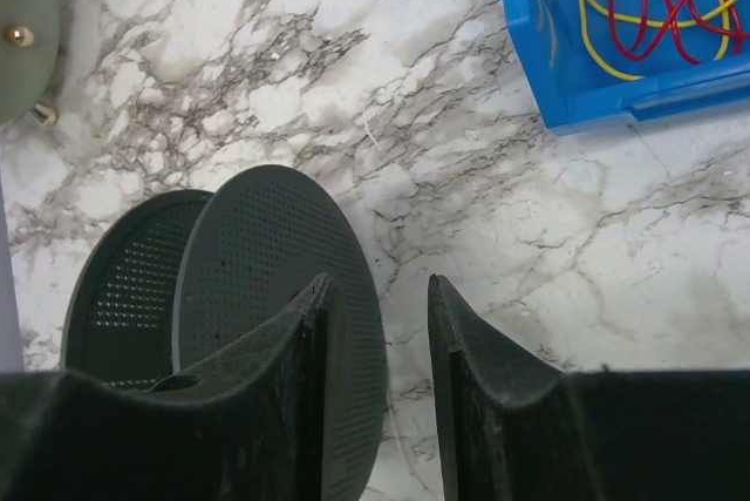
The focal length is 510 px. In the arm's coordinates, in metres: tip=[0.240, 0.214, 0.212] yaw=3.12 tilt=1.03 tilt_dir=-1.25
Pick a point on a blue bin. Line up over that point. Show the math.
Blue bin: at (700, 83)
Spot straight below the gripper: (546, 269)
Offset right in the picture: about 0.088 m
Offset up in the picture: about 0.090 m
Picture right, in the arm's axes = (cos(yaw), sin(yaw)) = (cos(3.12), sin(3.12)) = (-1.000, 0.022)
Picture up, in the arm's axes = (-sin(yaw), cos(yaw)) = (-0.022, -1.000)
Move = offset right * picture right + offset up * picture up = 0.088 * (-1.000, 0.022) + 0.090 * (-0.022, -1.000) = (-0.090, -0.088) m
Target = tip + move = (0.240, 0.214) + (-0.090, -0.088) = (0.150, 0.126) m
Distance to move = sqrt((-0.090)^2 + (-0.088)^2) = 0.126 m
Already lined up (within 0.02 m)? 0.126 >= 0.02, so no
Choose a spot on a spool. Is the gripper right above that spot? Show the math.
Spool: at (256, 256)
Spot straight below the gripper: (546, 269)
Offset right in the picture: about -0.106 m
Offset up in the picture: about 0.010 m
Picture right, in the arm's axes = (cos(yaw), sin(yaw)) = (cos(3.12), sin(3.12)) = (-1.000, 0.022)
Picture up, in the arm's axes = (-sin(yaw), cos(yaw)) = (-0.022, -1.000)
Move = offset right * picture right + offset up * picture up = -0.106 * (-1.000, 0.022) + 0.010 * (-0.022, -1.000) = (0.106, -0.012) m
Target = tip + move = (0.240, 0.214) + (0.106, -0.012) = (0.346, 0.202) m
Distance to move = sqrt(0.106^2 + (-0.012)^2) = 0.107 m
Lined up (within 0.02 m)? 0.107 >= 0.02, so no
